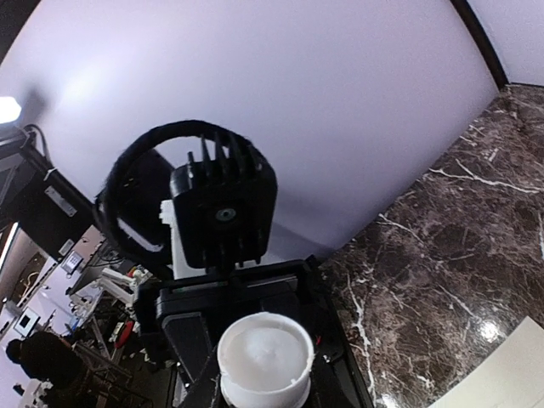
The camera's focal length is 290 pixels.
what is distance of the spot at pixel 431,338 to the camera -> 34 cm
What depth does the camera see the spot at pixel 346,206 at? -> 67 cm
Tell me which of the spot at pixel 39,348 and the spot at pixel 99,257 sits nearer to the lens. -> The spot at pixel 99,257
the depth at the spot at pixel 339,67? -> 55 cm
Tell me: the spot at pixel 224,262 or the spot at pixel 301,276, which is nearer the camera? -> The spot at pixel 224,262
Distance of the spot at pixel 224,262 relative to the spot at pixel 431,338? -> 38 cm
